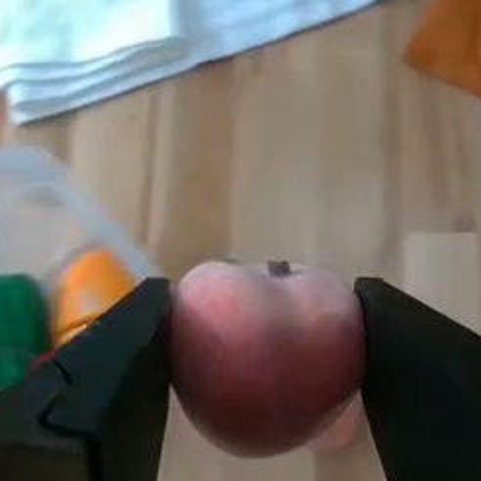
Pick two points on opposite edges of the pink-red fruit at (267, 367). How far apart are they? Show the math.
True span ≈ 2.9 cm
Endpoints: (267, 262), (267, 456)
Span in the image = 456 − 262 = 194 px
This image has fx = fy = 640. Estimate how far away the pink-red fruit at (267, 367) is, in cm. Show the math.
Distance = focal length × true span ÷ span in the image = 640 × 2.9 ÷ 194 = 9.6 cm
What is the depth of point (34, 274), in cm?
33.5
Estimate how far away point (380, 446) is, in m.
0.092
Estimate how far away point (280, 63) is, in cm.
35.1
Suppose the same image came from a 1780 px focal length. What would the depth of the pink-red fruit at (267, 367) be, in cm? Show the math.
Distance = focal length × true span ÷ span in the image = 1780 × 2.9 ÷ 194 = 26.6 cm
